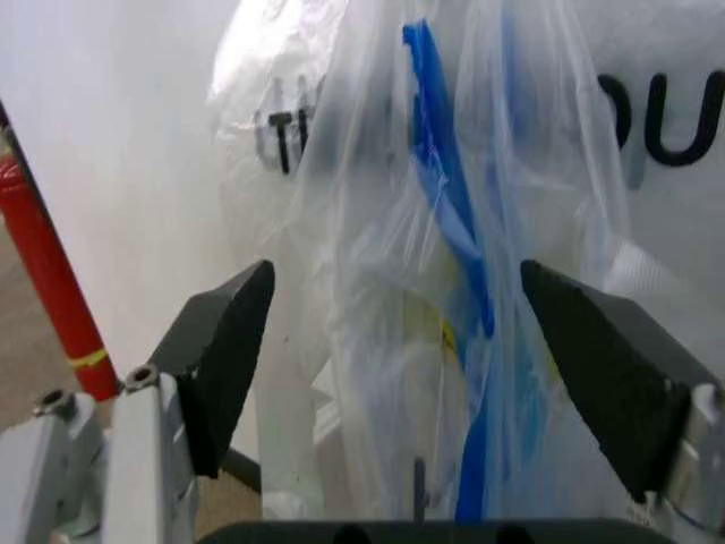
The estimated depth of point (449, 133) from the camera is 19.3 cm.
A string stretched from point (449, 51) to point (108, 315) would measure 76.1 cm.
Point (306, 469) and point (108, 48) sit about 42.0 cm from each other.
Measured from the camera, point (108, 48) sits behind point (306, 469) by 11.7 cm.
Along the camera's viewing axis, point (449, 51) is 18.9 cm out.
